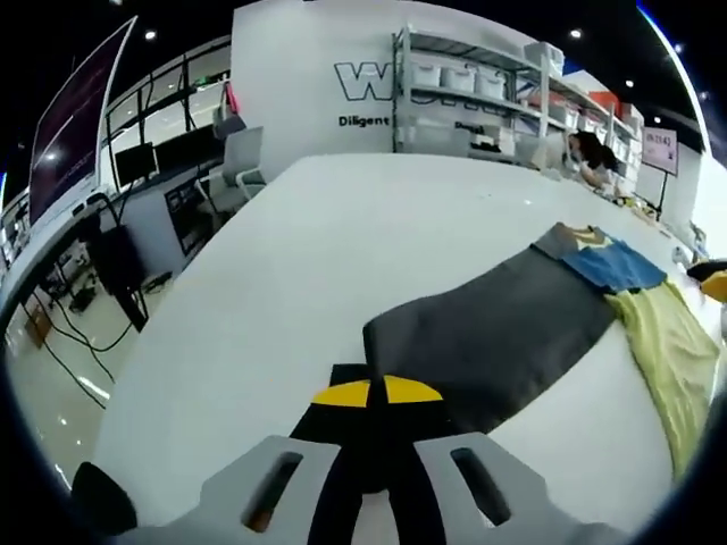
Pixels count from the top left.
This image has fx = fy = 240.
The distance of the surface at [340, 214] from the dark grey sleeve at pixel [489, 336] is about 25.6 cm.
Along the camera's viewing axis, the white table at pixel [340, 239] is 27.0 cm out.
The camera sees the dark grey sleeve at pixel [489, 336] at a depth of 14.6 cm.
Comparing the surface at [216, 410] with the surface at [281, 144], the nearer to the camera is the surface at [216, 410].
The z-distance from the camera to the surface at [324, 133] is 219.8 cm.
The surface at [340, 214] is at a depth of 33.2 cm.
